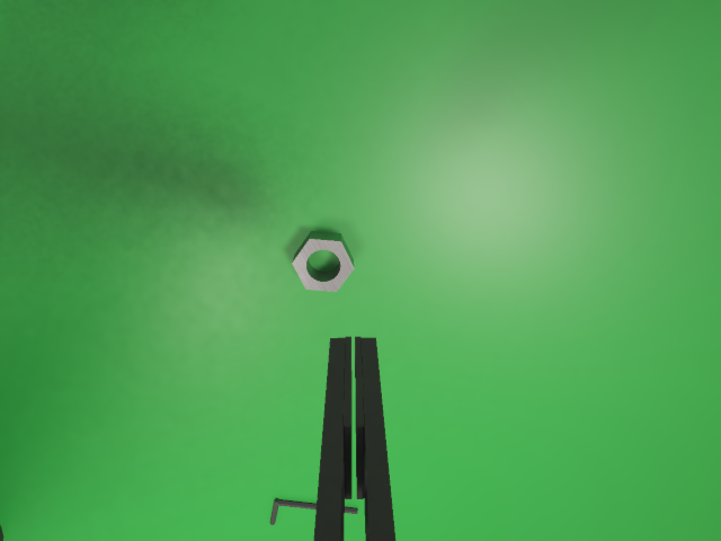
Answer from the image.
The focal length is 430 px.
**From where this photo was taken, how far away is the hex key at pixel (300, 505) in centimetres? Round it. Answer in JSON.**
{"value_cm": 27}

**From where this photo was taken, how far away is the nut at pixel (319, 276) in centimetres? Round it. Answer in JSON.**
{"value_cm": 21}

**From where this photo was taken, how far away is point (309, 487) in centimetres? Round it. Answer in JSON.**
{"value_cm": 27}

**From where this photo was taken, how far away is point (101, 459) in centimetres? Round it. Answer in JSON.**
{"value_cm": 26}

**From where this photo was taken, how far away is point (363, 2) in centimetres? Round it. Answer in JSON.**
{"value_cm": 18}

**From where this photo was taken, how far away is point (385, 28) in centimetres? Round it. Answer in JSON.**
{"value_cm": 18}

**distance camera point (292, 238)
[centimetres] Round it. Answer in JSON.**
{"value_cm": 21}

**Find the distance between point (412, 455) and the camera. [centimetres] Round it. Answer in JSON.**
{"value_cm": 27}

